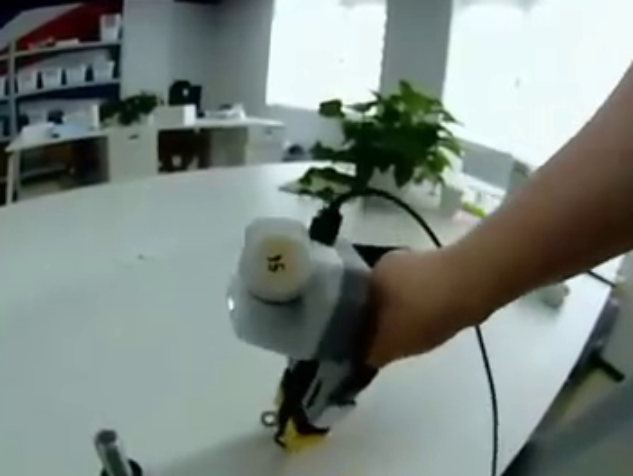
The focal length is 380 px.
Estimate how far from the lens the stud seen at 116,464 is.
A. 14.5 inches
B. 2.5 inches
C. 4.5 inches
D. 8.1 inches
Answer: D
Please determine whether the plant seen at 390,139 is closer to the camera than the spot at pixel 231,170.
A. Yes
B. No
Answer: A
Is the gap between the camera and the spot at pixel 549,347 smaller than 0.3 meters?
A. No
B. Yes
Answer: A
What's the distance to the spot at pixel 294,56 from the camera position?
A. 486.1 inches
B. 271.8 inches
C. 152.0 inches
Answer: C
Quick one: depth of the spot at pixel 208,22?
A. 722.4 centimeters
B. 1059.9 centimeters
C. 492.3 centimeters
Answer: C
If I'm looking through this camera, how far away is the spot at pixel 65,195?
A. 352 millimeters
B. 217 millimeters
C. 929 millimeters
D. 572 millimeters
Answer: C
